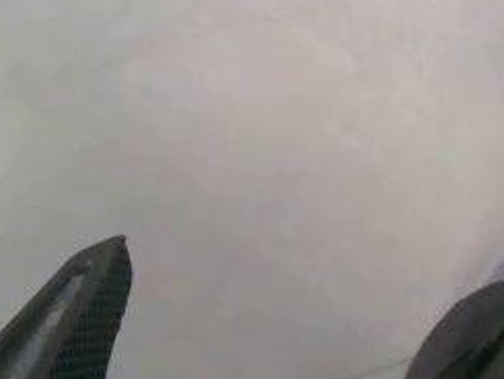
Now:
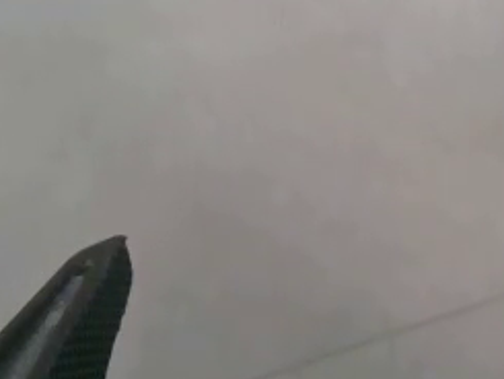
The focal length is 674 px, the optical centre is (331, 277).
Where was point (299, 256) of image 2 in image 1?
[297, 280]
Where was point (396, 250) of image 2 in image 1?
[393, 273]
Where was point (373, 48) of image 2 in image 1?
[369, 73]
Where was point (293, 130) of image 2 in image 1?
[290, 155]
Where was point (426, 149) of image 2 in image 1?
[422, 172]
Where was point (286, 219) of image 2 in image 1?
[285, 243]
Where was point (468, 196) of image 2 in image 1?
[463, 218]
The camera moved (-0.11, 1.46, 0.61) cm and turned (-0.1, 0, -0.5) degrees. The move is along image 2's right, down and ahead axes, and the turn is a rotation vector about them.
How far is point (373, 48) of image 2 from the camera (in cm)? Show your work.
Match in image 1: (369, 73)
Lens distortion: small
Corrected for the turn = (369, 73) rotated by (0.1, 0, 0.5) degrees = (371, 72)
Parallax in y = 72 - 48 = 24 px
Pixels from centre = 72 - 277 = -205 px
Depth = (focal length · move down - pixels from centre · move ahead) / parallax = (674 · 1.46 - (-205) · 0.61) / 24 = (984.04 - (-125.05)) / 24 = 1109.09 / 24 = 46.2 cm
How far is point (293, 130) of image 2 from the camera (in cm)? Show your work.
Match in image 1: (290, 155)
Lens distortion: small
Corrected for the turn = (290, 155) rotated by (0.1, 0, 0.5) degrees = (291, 153)
Parallax in y = 153 - 130 = 23 px
Pixels from centre = 153 - 277 = -124 px
Depth = (focal length · move down - pixels from centre · move ahead) / parallax = (674 · 1.46 - (-124) · 0.61) / 23 = (984.04 - (-75.64)) / 23 = 1059.68 / 23 = 46.1 cm
